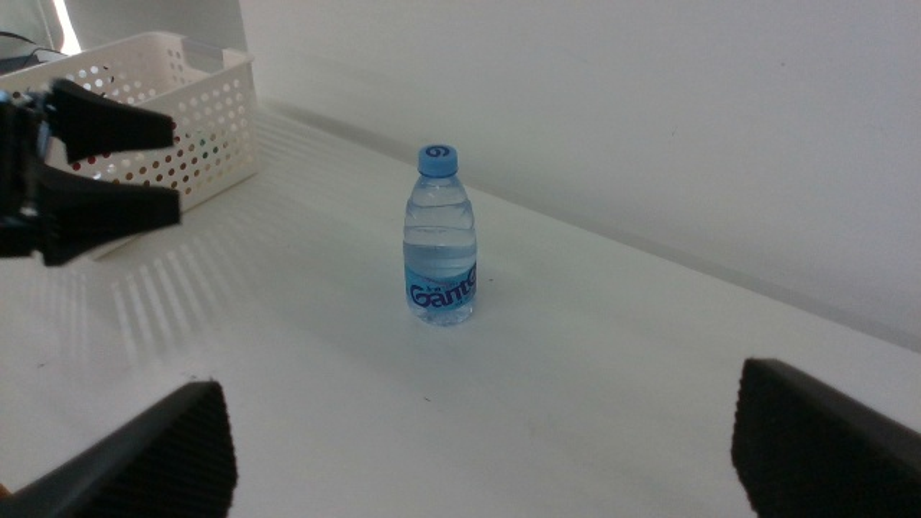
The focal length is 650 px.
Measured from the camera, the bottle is 54.9 cm away.
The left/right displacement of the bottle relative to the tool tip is 2.4 cm left.
